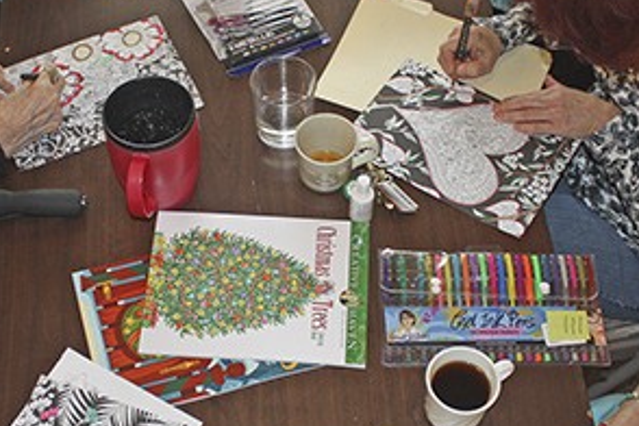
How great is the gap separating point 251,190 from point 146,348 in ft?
1.19

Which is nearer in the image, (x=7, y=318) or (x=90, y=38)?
(x=7, y=318)

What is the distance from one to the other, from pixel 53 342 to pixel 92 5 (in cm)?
80

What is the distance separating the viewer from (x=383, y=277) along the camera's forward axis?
163cm

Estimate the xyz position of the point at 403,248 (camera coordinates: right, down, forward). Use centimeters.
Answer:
(14, 6, 168)

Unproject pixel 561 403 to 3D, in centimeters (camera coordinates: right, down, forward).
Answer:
(37, 29, 153)

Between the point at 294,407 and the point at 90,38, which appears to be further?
the point at 90,38

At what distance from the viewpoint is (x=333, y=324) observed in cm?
158

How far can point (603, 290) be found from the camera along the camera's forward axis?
2.05 meters

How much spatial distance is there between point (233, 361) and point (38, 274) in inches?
14.7

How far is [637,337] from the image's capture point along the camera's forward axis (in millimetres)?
2102

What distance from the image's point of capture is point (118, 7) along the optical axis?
2.03 m

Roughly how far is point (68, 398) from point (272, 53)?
0.80m

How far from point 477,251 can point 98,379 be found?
25.9 inches

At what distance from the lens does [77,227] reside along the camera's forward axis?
169cm

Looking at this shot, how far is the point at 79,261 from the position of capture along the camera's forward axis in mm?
1649

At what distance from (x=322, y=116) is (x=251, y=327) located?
0.41 metres

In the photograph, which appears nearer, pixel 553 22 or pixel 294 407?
pixel 294 407

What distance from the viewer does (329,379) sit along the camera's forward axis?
5.03 ft

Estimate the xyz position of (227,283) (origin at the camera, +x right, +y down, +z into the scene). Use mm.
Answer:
(-154, 118, 1630)

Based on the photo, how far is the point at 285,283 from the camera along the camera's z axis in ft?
5.35
